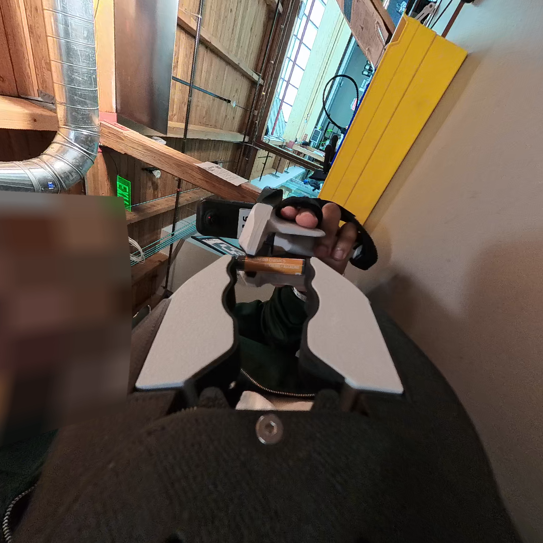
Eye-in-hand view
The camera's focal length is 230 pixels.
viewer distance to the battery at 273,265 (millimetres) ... 141
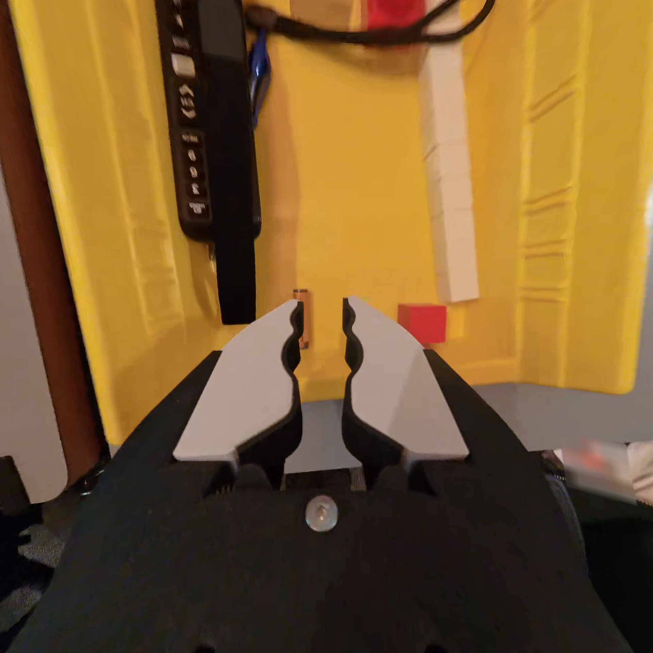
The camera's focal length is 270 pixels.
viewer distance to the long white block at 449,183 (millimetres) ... 175
